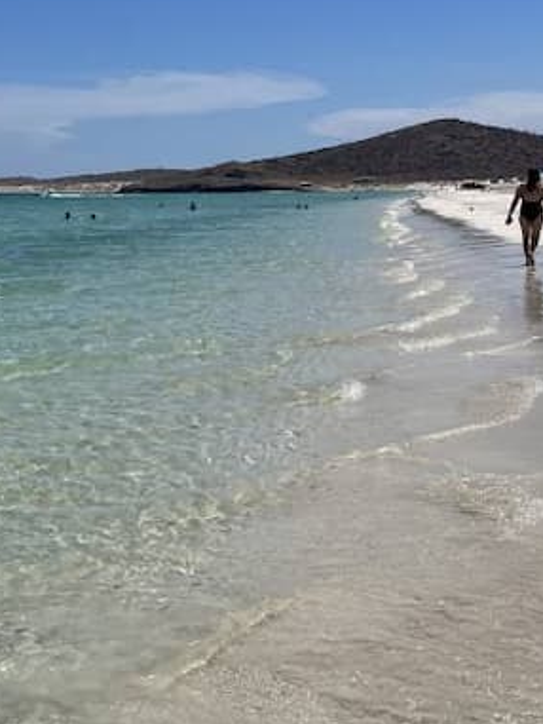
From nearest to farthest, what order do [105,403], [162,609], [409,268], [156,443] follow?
1. [162,609]
2. [156,443]
3. [105,403]
4. [409,268]

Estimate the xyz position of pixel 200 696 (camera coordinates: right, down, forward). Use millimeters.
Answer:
(-268, 1260, 4144)

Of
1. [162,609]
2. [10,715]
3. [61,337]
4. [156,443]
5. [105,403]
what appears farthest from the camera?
[61,337]

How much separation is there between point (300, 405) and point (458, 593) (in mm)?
4525

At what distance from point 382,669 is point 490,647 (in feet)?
1.55

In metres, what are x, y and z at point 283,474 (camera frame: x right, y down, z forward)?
(0.08, 0.74, 7.25)

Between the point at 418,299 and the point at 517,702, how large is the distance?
46.3ft

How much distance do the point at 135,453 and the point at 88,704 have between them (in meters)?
3.83

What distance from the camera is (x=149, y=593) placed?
5.22 m

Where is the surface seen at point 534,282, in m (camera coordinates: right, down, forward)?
(4.81, -1.46, 19.70)

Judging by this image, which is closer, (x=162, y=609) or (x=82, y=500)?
(x=162, y=609)

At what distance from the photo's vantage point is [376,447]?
783 centimetres

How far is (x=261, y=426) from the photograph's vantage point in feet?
28.4

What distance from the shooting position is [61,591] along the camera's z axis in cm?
530

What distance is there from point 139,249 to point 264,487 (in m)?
31.9

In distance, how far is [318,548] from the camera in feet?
19.0

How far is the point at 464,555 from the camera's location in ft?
18.0

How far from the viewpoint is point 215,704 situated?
407 cm

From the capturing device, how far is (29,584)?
542cm

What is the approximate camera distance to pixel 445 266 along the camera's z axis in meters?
24.4

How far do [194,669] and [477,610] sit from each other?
4.18ft

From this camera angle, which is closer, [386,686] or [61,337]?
[386,686]

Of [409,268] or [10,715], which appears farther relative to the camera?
[409,268]
